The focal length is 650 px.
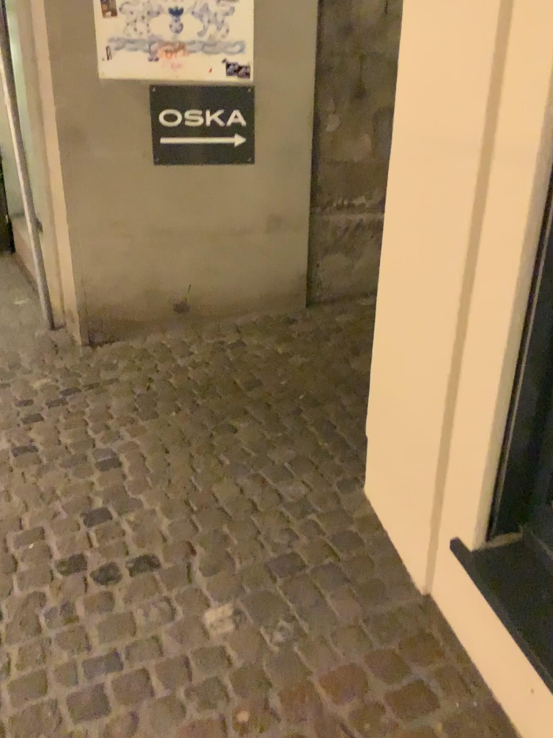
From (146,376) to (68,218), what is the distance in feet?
3.23

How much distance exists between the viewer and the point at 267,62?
3.46m

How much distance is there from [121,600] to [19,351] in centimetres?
233

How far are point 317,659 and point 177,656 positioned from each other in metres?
0.35

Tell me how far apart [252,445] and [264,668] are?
1.10 meters

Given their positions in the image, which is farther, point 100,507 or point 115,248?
point 115,248

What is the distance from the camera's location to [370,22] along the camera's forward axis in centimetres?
358

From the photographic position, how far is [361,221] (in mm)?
4031

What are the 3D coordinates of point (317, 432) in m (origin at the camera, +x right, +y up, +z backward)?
(0.17, -0.26, -2.69)

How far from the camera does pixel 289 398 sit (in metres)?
3.00

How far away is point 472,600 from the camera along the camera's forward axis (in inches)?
62.0

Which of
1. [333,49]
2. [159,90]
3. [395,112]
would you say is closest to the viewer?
[395,112]

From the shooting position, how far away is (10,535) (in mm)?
2128

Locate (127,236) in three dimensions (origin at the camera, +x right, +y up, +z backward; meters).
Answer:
(-0.83, 0.74, -3.65)

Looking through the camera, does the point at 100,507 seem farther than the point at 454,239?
Yes

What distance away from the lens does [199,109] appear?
3468mm

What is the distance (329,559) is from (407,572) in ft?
0.76

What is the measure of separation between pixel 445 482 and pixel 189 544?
849mm

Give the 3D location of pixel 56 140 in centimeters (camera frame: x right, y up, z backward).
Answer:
(-120, 124, -354)

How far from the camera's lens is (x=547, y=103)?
1.17 metres

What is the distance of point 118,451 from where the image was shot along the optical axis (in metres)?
2.62

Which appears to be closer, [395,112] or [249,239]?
[395,112]

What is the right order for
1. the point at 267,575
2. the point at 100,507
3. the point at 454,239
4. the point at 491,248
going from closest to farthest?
the point at 491,248 → the point at 454,239 → the point at 267,575 → the point at 100,507
